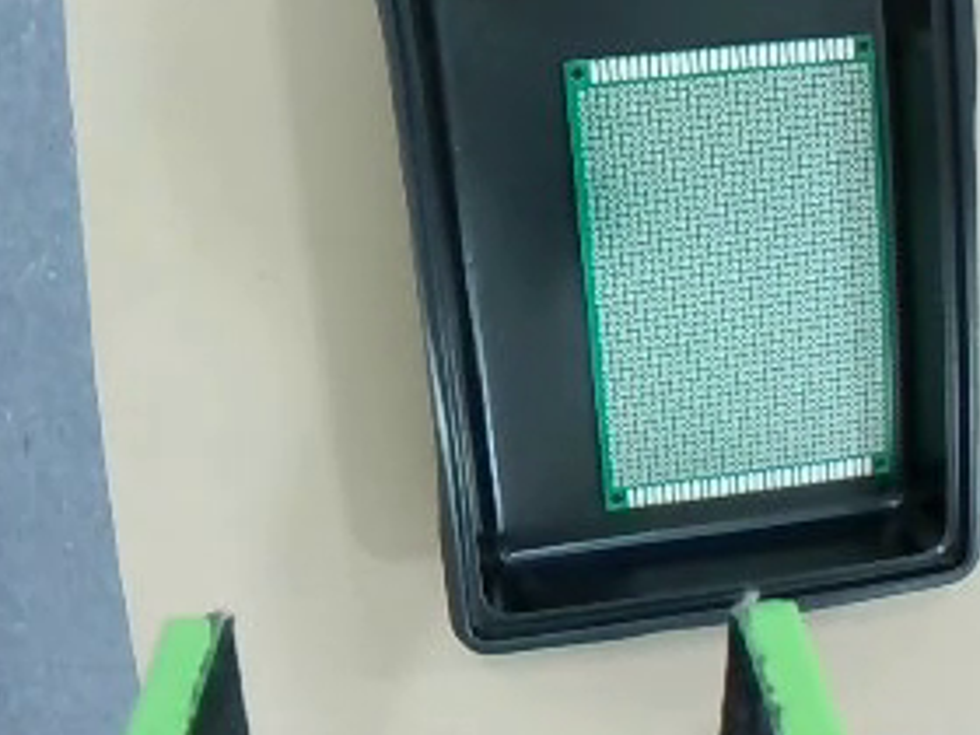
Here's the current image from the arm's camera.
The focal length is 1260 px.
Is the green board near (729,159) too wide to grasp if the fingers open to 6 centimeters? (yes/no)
yes
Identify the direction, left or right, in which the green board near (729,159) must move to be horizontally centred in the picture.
left
